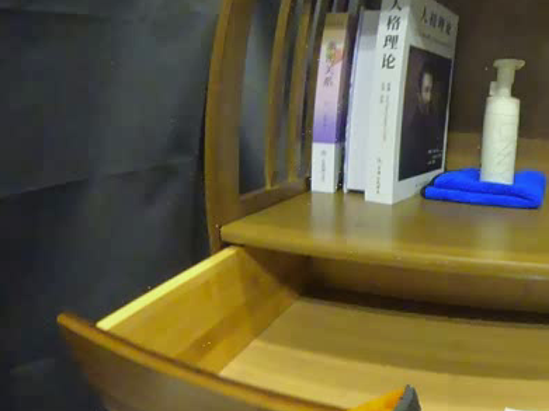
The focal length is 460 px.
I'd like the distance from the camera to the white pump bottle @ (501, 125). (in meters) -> 0.488 m
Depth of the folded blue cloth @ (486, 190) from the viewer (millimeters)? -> 466 mm
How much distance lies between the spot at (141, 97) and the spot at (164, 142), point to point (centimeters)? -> 12.1 cm
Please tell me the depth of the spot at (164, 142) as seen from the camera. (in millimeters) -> 972 mm
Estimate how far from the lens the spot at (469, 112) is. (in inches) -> 23.4 in
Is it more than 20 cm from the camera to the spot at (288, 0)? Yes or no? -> yes
